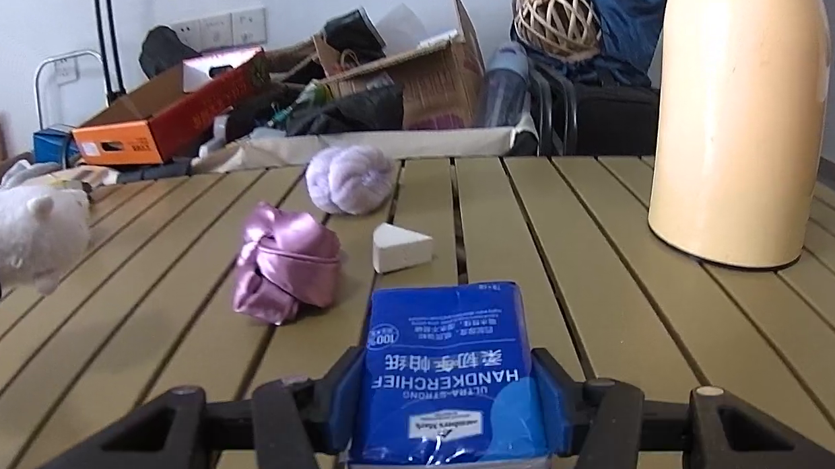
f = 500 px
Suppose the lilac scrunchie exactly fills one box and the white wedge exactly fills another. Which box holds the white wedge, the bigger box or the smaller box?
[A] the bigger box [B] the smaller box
B
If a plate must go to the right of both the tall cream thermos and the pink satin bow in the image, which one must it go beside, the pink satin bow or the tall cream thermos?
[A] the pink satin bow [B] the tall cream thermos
B
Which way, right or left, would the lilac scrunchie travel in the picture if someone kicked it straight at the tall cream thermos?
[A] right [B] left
A
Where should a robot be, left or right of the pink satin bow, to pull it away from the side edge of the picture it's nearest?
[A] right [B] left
A
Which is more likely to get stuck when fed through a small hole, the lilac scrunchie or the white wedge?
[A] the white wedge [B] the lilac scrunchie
B
